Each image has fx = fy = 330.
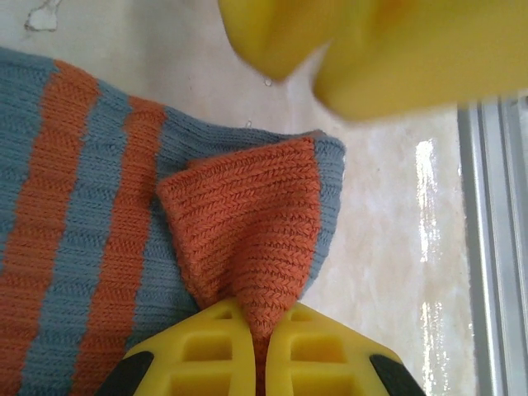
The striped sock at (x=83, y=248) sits 8 cm from the camera.
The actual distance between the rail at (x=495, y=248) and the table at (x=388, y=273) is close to 10 cm.
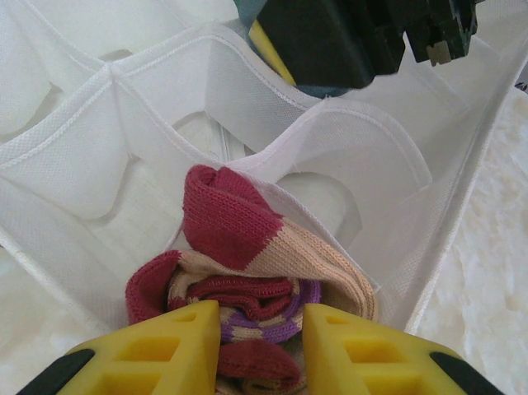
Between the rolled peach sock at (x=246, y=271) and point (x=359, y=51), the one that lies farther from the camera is point (x=359, y=51).
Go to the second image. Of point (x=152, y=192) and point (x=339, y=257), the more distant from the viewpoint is point (x=152, y=192).
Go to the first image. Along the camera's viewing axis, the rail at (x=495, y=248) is 20 cm out.
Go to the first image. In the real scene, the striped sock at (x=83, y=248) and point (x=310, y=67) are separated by 12 cm, point to point.
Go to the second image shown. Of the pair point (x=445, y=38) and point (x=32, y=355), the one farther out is point (x=32, y=355).
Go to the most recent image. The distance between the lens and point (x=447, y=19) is 11 cm.
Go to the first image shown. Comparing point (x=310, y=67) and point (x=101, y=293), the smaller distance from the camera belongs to point (x=101, y=293).
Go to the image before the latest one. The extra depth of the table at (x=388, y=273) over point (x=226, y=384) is 9 cm.
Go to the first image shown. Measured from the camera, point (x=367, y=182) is 15 cm away.
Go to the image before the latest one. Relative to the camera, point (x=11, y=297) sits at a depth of 8 cm.
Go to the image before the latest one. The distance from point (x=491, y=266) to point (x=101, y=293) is 22 cm.
